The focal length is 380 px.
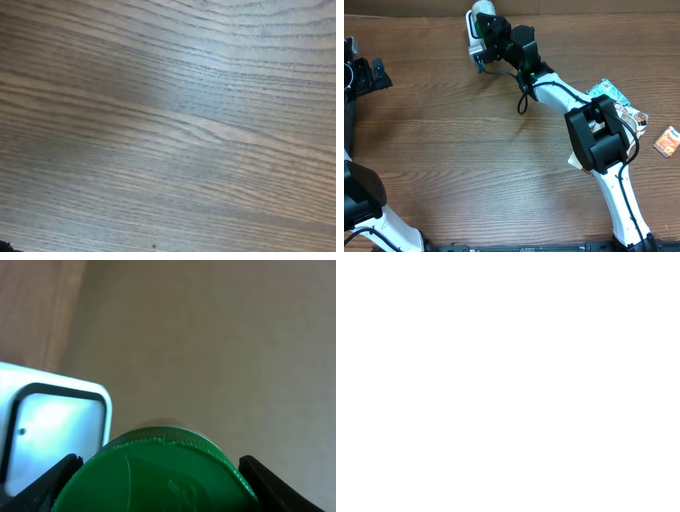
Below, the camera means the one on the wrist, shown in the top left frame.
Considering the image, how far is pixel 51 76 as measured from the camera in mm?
283

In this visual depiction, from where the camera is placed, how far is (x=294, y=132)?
1.031 ft

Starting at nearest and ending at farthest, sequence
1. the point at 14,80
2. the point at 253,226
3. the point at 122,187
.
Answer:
the point at 14,80
the point at 122,187
the point at 253,226

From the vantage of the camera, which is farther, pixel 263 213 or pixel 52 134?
pixel 263 213

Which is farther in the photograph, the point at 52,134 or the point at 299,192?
the point at 299,192

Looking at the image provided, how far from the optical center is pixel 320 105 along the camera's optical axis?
31.1 cm

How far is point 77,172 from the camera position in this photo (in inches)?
11.84

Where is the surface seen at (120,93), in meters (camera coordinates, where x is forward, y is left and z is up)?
(0.291, 0.035, 0.025)

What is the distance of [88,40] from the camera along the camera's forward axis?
280mm

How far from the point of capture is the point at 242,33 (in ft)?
0.956

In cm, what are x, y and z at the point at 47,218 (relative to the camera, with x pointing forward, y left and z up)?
(30.7, 9.5, -7.4)

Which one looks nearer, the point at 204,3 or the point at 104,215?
the point at 204,3

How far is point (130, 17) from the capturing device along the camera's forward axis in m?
0.280

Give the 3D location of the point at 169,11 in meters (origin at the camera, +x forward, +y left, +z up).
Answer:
(0.282, -0.002, 0.085)

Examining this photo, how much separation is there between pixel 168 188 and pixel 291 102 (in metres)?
0.125

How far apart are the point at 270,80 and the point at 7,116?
8.00 inches

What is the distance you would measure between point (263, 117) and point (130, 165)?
11.5 centimetres

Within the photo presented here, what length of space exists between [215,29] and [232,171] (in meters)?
0.117

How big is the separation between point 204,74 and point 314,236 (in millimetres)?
184

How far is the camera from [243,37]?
0.292m

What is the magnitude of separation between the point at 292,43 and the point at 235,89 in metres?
0.059

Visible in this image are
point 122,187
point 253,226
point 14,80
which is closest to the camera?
point 14,80

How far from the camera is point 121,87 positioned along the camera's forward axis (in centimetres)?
29.0
